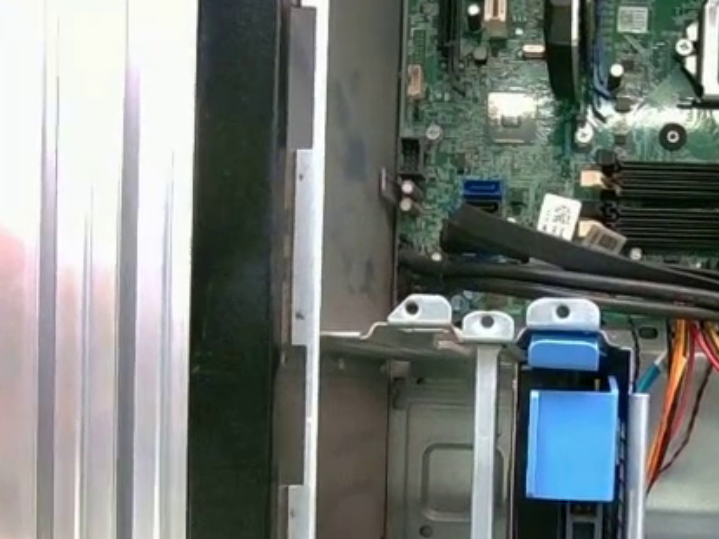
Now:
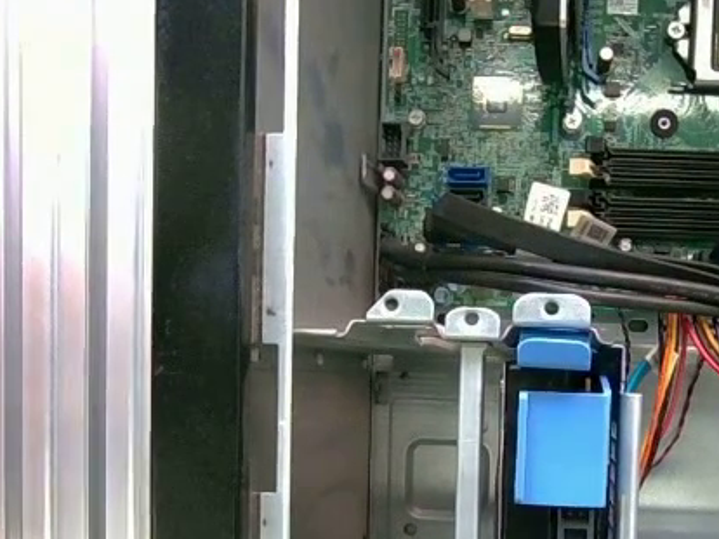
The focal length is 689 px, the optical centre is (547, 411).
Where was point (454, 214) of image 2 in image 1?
[469, 224]
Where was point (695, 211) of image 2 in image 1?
[703, 221]
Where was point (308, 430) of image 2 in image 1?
[329, 431]
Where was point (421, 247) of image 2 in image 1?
[437, 257]
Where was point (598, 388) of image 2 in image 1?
[606, 387]
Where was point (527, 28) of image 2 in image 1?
[540, 47]
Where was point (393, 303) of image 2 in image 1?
[413, 307]
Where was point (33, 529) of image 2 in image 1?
[63, 529]
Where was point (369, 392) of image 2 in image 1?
[386, 396]
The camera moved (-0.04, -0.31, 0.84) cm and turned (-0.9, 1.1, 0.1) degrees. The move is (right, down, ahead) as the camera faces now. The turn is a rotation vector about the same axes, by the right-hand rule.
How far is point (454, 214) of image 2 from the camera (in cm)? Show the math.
Match in image 1: (469, 224)
Lens distortion: small
Corrected for the turn = (469, 224) rotated by (0.9, -1.1, -0.1) degrees = (455, 212)
Shift in y = 212 - 214 = -2 px, too small to triangulate
Depth ≈ 23.6 cm
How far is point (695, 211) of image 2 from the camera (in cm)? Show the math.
Match in image 1: (703, 221)
Lens distortion: small
Corrected for the turn = (703, 221) rotated by (0.9, -1.1, -0.1) degrees = (689, 210)
Shift in x = 689 - 695 = -6 px, too small to triangulate
Depth ≈ 28.7 cm
